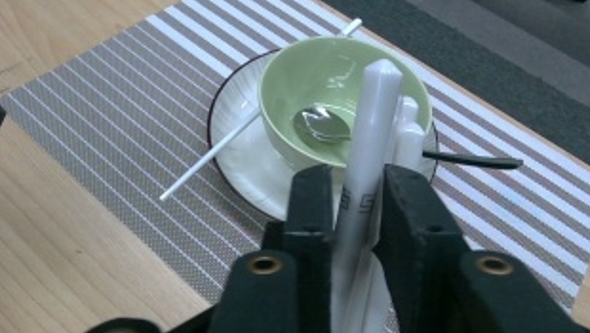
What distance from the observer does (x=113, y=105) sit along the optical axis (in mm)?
357

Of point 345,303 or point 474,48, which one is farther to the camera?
point 474,48

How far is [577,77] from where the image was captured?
1.31 meters

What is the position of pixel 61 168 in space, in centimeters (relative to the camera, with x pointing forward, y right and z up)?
(32.2, -17.5, -0.2)

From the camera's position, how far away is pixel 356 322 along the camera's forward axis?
0.334 feet

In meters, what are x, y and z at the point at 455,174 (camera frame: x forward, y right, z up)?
(0.345, 0.138, -0.007)

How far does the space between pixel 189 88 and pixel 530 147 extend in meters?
0.31

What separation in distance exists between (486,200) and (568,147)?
3.389 feet

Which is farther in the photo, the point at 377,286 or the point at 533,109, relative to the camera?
the point at 533,109

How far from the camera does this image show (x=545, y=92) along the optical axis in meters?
1.26

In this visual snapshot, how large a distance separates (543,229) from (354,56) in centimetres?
20.7

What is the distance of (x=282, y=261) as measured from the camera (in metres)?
0.07

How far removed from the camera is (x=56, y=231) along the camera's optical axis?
29.5 centimetres

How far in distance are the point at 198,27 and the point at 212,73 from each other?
6.5 centimetres

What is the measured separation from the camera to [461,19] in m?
1.42

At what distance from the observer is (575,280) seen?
0.984 ft

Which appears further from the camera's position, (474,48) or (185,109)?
(474,48)

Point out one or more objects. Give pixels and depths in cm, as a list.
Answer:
- white chopstick (377,107): 9.1 cm
- spoon (322,124): 32.2 cm
